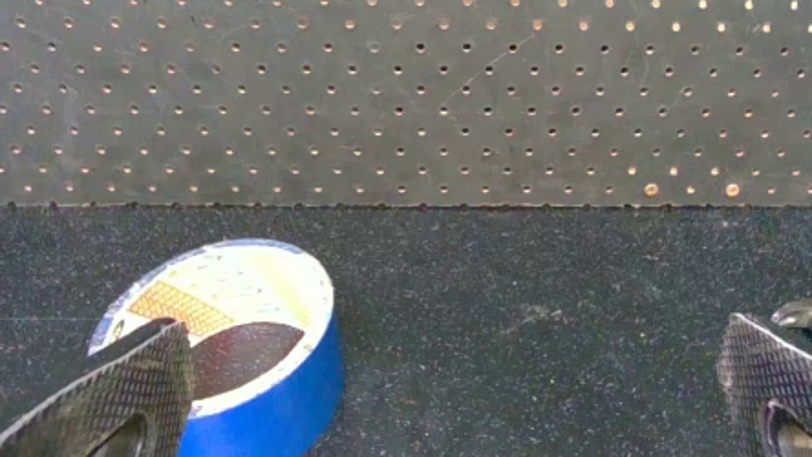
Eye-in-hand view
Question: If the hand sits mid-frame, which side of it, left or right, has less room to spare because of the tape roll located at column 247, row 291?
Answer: Left.

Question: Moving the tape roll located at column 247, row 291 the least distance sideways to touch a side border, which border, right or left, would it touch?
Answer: Left.

